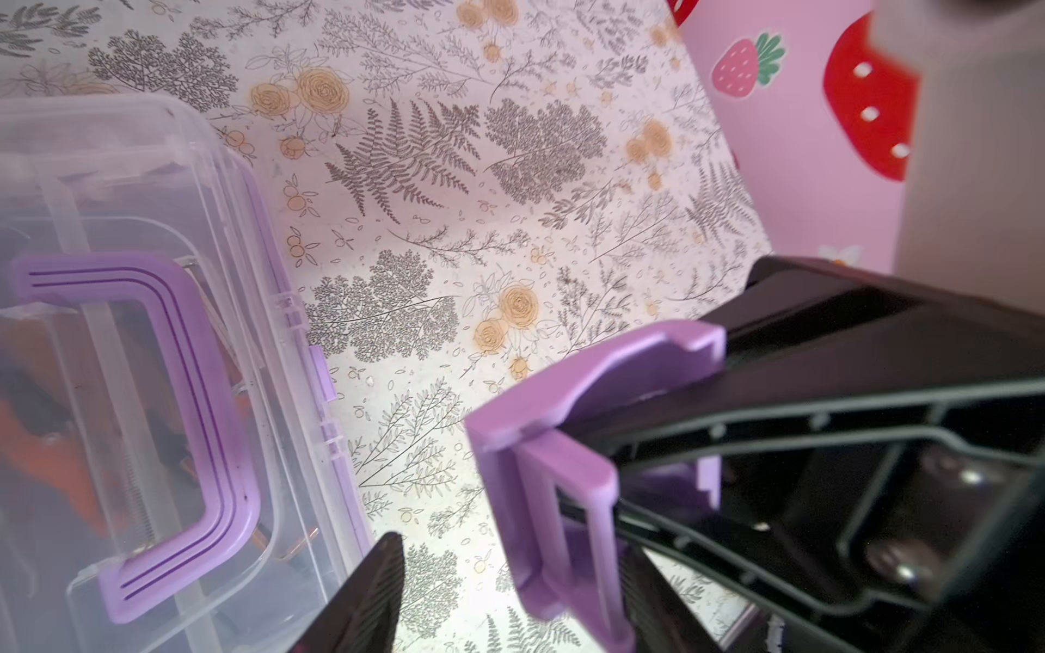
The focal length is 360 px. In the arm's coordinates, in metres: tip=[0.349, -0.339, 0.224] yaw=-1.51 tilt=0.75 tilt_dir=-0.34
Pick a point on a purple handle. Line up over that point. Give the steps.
Purple handle: at (213, 396)
Spot straight below the gripper: (504, 554)
Error right in the image ≈ -0.096 m
Error up in the image ≈ 0.043 m
Image right, in the arm's axes = (cos(yaw), sin(yaw)) = (cos(-1.51), sin(-1.51)) = (0.061, -0.998)
Image up, in the arm's axes = (-sin(yaw), cos(yaw)) = (0.998, 0.061)
Move = error right × image right + error up × image up = -0.096 × (0.061, -0.998) + 0.043 × (0.998, 0.061) = (0.037, 0.098) m
New position = tip + move = (0.349, -0.339) + (0.037, 0.098) = (0.386, -0.241) m
Length of the move = √(0.037² + 0.098²) = 0.105 m
Lined up to begin with (within 0.02 m)? 0.105 ≥ 0.02, so no
